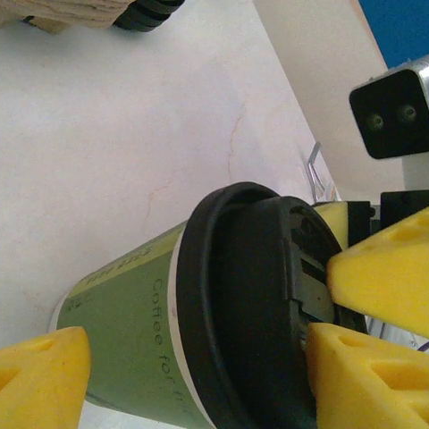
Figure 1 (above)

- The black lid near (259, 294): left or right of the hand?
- Right.
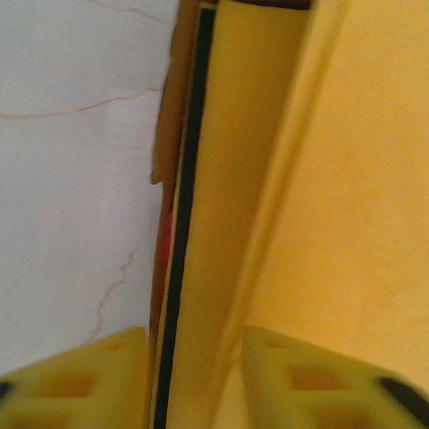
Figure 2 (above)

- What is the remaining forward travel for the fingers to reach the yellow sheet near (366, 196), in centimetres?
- Approximately 4.6 cm.
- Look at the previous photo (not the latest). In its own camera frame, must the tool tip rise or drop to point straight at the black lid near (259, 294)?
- Up.
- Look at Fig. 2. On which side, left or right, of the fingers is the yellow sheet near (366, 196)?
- Right.
